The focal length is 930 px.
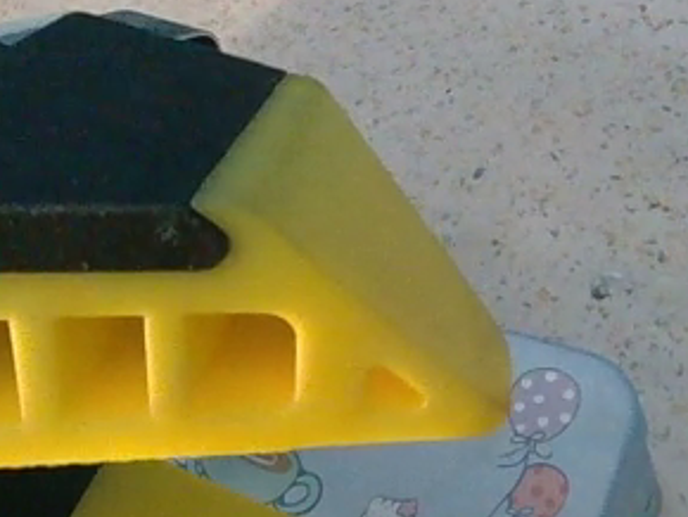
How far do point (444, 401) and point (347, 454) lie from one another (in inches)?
5.31

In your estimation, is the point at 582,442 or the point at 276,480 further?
the point at 276,480

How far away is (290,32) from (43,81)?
1.062ft

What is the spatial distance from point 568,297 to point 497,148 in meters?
0.066

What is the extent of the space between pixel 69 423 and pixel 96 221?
2.0 cm

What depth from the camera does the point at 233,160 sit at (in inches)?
3.13

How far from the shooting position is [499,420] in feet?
0.292

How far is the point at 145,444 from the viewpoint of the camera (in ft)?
0.265

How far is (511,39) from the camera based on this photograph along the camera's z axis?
355 millimetres

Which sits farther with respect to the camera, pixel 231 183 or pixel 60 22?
pixel 60 22

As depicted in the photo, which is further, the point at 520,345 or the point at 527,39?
the point at 527,39

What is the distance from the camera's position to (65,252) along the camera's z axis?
0.232 feet

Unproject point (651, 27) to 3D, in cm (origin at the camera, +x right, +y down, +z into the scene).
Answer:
(11.0, -8.3, 33.3)

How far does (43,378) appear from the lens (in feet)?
0.250

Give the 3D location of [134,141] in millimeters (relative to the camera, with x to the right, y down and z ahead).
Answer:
(-18, -10, 80)

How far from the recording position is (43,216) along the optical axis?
0.069 metres

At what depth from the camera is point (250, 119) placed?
8.8 cm

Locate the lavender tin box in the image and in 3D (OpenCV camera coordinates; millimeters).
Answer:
[575,477], at (48, 46, 195)
